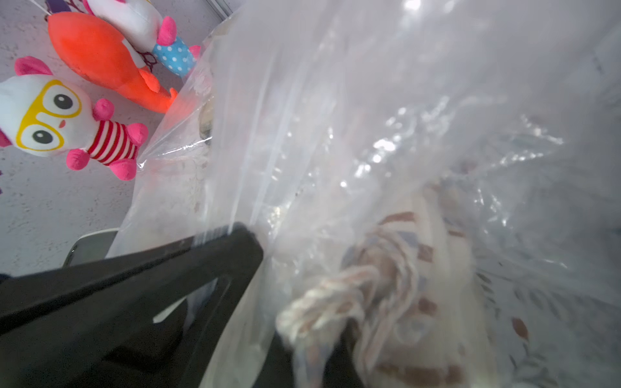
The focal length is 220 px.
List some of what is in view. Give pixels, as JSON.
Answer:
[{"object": "scarf", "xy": [379, 269]}]

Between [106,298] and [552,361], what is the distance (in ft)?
0.685

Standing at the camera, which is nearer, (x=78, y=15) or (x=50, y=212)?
(x=78, y=15)

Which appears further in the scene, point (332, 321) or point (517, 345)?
point (517, 345)

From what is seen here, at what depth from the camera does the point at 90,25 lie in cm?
35.2

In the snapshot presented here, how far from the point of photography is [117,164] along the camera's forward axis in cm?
41.4

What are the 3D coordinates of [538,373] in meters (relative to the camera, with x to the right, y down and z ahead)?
(0.129, 0.095, 0.121)

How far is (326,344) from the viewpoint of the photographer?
2.71 inches

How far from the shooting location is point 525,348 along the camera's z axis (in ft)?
0.412

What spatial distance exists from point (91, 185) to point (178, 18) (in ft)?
1.324

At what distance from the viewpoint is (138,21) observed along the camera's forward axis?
0.384 meters

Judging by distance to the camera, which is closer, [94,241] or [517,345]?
[517,345]

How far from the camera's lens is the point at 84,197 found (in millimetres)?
439

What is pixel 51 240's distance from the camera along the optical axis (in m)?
0.421

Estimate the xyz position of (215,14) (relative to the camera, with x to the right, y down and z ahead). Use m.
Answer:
(-0.246, -0.440, 0.579)

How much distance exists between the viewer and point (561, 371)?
0.117 meters

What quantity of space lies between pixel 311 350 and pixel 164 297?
0.154 ft

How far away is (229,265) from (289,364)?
3.7 centimetres
